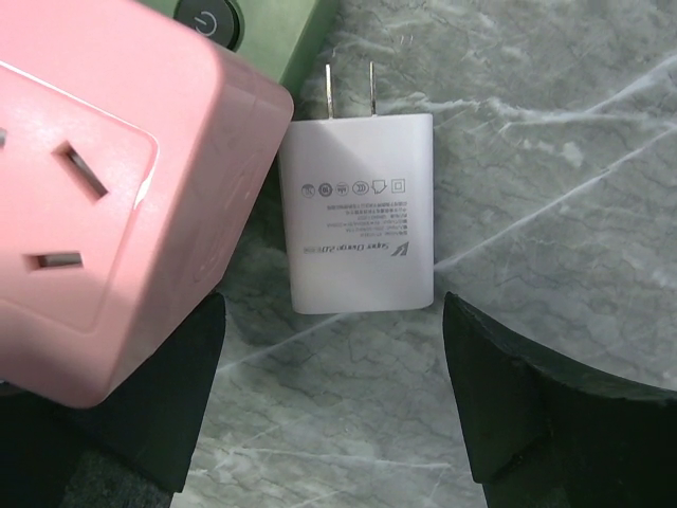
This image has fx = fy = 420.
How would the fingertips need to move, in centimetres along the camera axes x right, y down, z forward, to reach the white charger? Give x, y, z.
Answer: [0.9, -2.8, -2.9]
